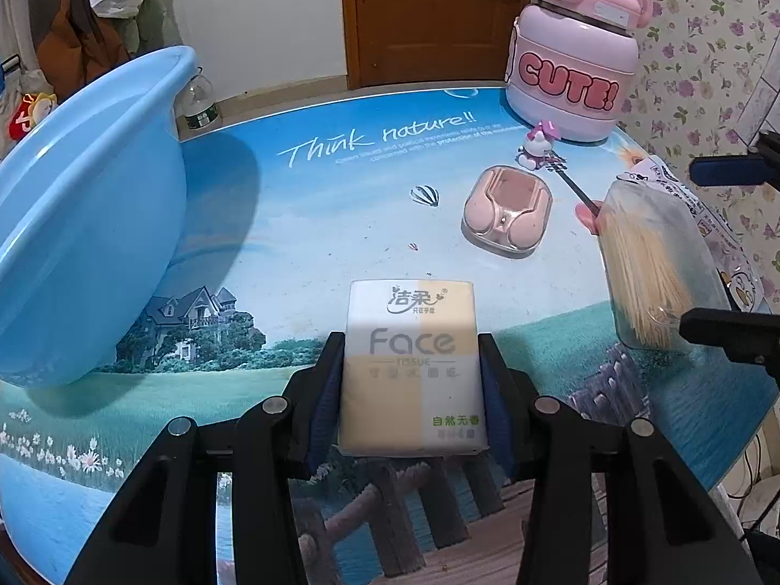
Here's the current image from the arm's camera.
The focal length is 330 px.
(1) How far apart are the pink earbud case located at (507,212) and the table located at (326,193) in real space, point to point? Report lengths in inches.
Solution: 4.1 in
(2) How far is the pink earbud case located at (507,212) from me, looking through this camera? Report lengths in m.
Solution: 0.145 m
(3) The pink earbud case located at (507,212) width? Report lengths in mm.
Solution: 39 mm
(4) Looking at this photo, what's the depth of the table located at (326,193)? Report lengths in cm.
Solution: 18.8 cm
